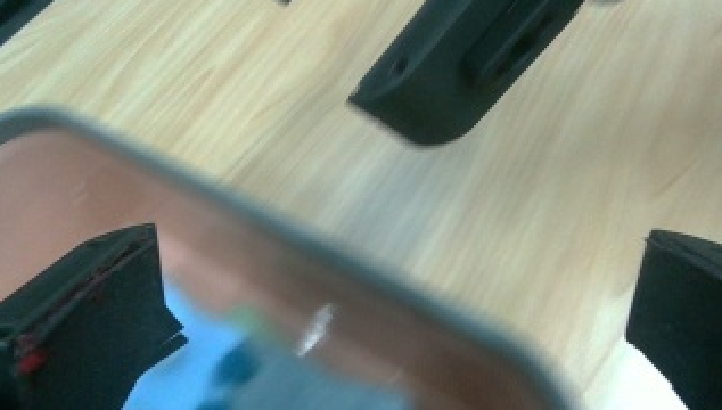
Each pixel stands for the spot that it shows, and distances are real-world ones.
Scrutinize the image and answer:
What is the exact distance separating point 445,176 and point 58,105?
27.9 cm

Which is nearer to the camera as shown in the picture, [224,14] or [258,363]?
[258,363]

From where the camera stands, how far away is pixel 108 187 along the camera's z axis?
23.6 cm

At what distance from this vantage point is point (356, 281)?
0.16 meters

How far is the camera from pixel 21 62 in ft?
1.26

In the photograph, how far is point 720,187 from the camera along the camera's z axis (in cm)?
24.8

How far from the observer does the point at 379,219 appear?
264 mm

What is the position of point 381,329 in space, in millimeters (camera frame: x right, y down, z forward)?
(7, 46, 179)

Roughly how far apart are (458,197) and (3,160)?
22.0 centimetres

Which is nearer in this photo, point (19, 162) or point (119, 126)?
point (19, 162)

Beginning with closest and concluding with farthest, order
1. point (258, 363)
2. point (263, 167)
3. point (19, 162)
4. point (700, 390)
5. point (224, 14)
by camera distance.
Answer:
point (700, 390)
point (258, 363)
point (19, 162)
point (263, 167)
point (224, 14)

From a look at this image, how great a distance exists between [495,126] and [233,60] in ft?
0.61

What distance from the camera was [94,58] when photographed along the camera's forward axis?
374mm

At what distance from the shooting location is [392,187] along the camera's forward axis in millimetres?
274

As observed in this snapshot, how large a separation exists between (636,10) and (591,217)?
0.16 meters

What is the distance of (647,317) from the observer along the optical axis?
3.60 inches

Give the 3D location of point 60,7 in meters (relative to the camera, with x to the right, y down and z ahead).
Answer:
(-0.253, -0.166, 0.417)

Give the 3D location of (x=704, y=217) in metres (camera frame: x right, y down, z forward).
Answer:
(0.166, 0.006, 0.241)

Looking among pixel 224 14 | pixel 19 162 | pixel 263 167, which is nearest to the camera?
pixel 19 162

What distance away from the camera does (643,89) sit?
0.941ft

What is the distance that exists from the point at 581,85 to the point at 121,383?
0.29m

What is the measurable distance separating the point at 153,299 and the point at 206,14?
355 mm
